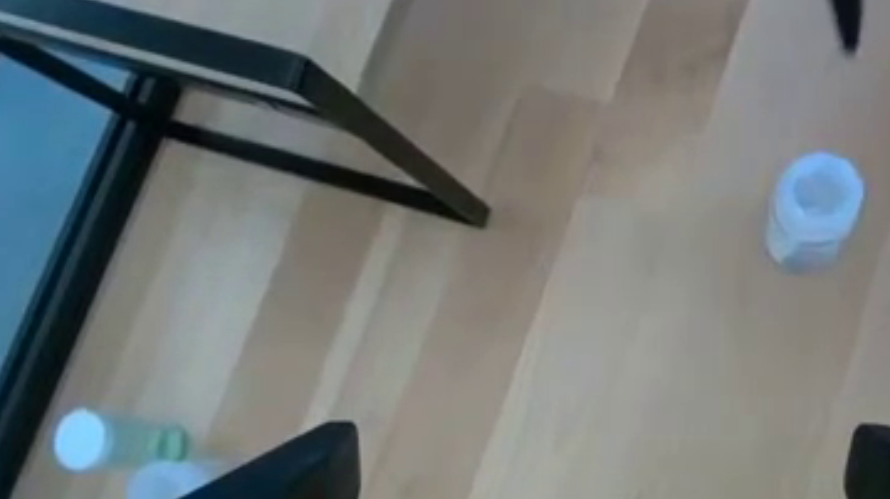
Operator: From the tips of the fingers, how far is it to the white bottle at (814, 206) (inches)?
Robot: 9.5
